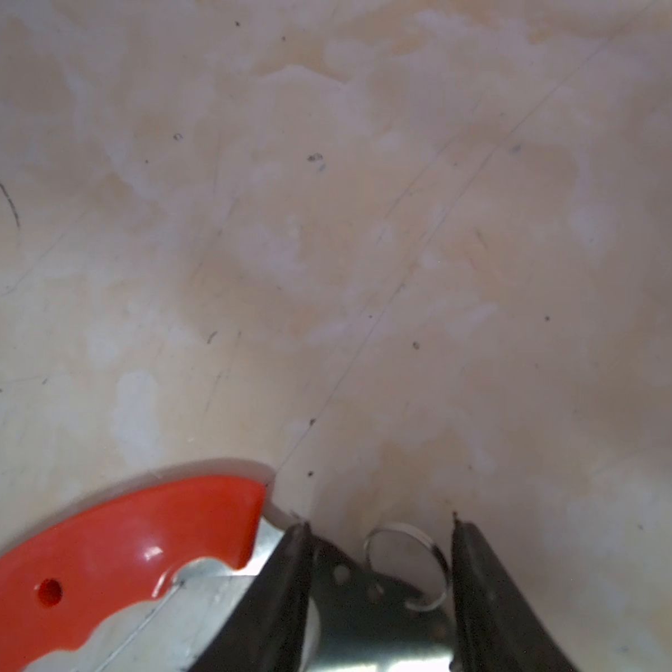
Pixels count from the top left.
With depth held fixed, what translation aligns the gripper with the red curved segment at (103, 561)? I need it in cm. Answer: 7.3 centimetres left, then 0.8 centimetres down
